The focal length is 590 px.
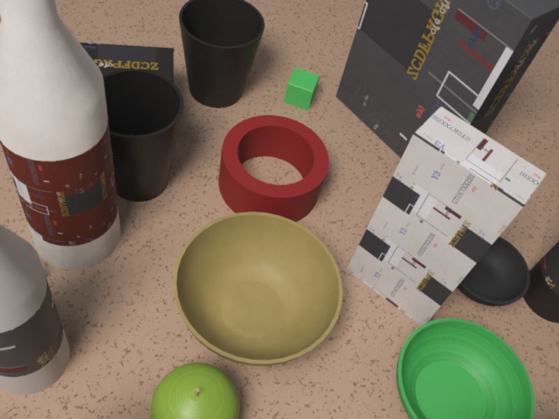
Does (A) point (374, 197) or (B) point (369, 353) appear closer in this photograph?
(B) point (369, 353)

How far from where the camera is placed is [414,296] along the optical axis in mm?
521

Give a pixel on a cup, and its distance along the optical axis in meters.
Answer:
[138, 115], 0.564 meters

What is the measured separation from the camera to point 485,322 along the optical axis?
21.87 inches

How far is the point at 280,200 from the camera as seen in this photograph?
21.56 inches

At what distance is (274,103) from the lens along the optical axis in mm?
684

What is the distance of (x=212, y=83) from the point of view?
62.8 cm

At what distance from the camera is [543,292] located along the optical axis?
550 millimetres

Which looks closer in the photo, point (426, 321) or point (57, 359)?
point (57, 359)

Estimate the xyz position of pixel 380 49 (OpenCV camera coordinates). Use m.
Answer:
(0.105, -0.167, 0.613)

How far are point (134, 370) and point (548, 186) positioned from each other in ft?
1.626

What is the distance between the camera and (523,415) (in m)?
0.477

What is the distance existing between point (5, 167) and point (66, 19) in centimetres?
23.7

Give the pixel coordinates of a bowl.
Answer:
(257, 288)

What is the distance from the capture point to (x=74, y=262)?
512 millimetres

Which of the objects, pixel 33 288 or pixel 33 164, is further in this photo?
pixel 33 164

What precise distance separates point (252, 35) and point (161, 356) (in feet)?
1.163

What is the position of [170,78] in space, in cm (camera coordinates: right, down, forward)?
(-10.8, -13.0, 58.3)

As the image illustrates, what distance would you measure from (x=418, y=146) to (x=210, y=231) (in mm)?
196
